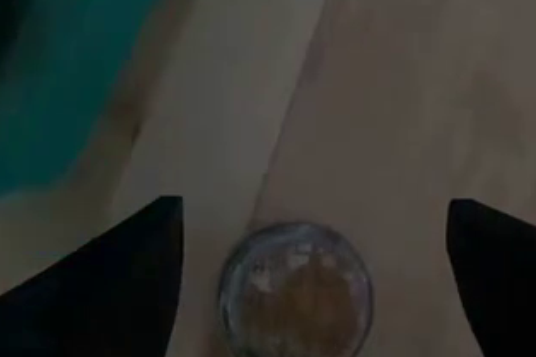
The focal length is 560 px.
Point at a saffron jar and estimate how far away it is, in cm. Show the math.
Location: (296, 301)
Edges: (219, 304), (372, 304)
Size in pixels = 372 - 219 = 153 px
Physical size ~ 3.7 cm
Depth = focal length * physical size / size in pixels = 560 * 3.7 / 153 = 13.5 cm
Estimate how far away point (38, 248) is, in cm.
18.0
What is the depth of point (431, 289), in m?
0.187
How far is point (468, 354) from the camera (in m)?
0.183
